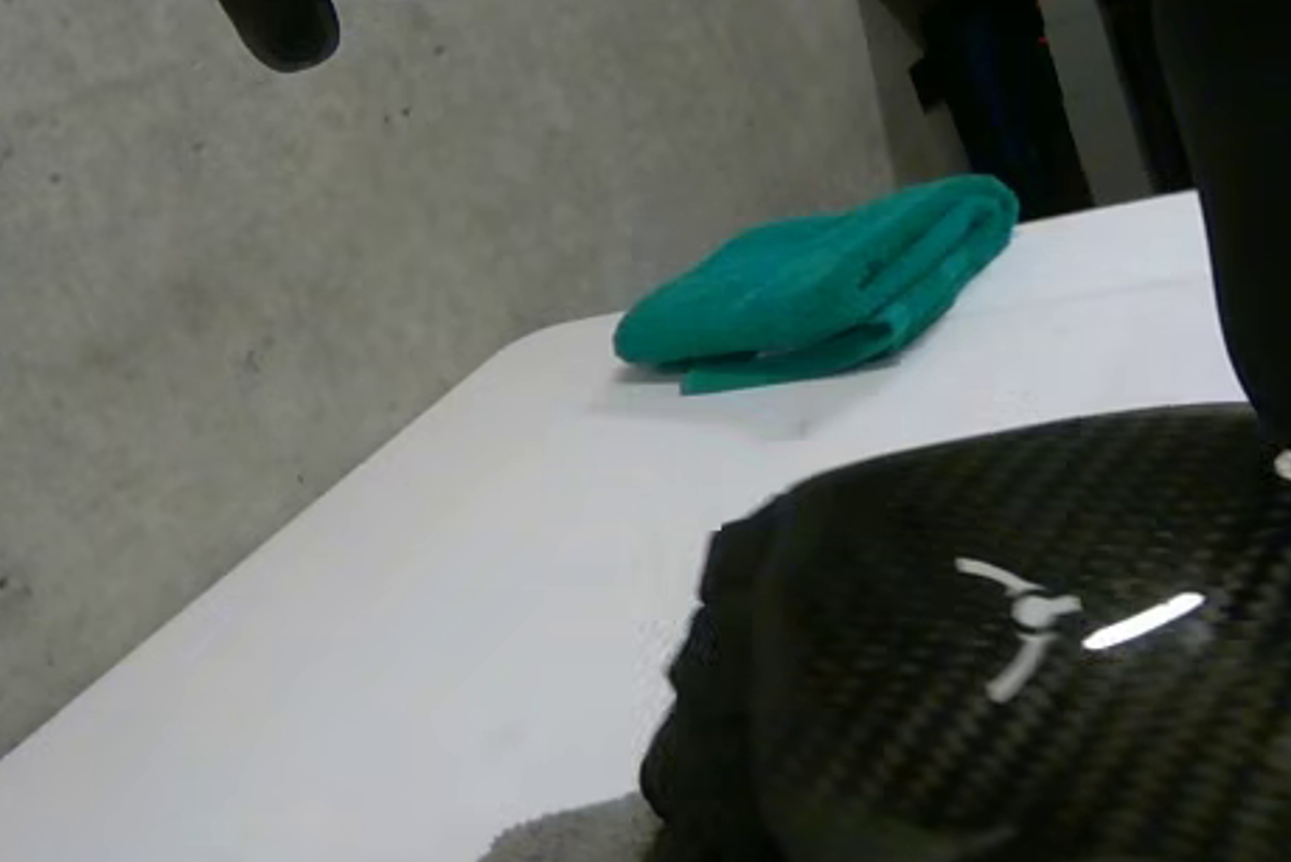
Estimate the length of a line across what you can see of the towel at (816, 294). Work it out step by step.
True span: about 25.0 cm
Edge pixels: (615, 345), (1007, 246)
Apparent span = sqrt((1007 - 615)^2 + (345 - 246)^2) = 404 px
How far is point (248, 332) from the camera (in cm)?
74.5
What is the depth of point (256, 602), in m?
0.64
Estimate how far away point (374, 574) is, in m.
0.61
